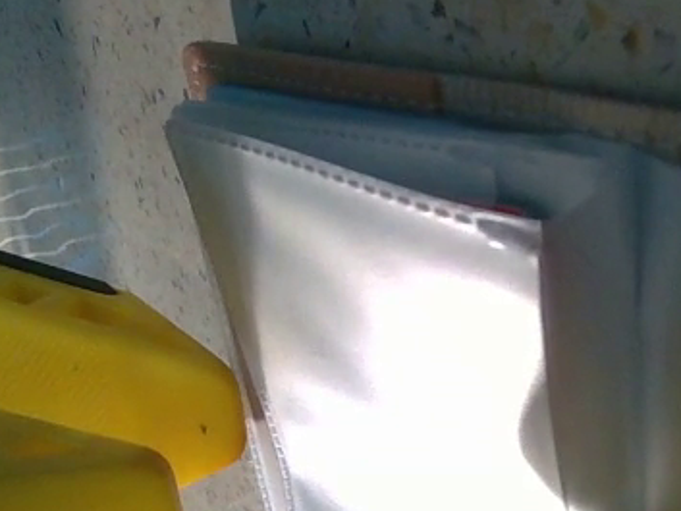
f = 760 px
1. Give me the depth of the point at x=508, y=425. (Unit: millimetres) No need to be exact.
79
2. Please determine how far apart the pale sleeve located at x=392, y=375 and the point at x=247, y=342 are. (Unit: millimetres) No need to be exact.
33
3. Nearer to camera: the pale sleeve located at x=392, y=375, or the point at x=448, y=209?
point at x=448, y=209
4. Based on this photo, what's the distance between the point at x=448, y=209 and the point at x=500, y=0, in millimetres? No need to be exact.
20
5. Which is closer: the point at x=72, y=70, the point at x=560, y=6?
point at x=560, y=6
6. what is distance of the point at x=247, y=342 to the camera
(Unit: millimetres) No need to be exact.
120
